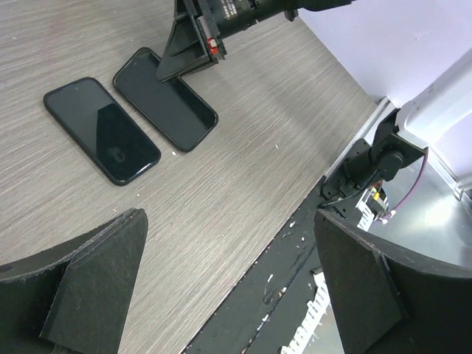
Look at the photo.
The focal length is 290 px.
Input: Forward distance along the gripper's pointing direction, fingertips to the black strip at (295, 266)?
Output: 0.09 m
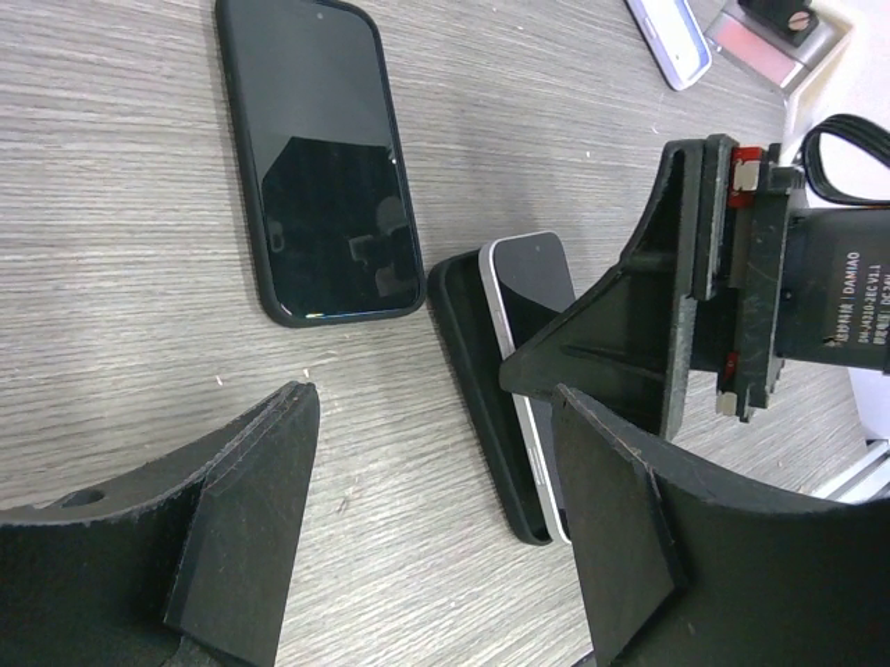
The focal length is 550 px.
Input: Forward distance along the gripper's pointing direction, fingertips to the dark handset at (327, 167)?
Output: 0.13 m
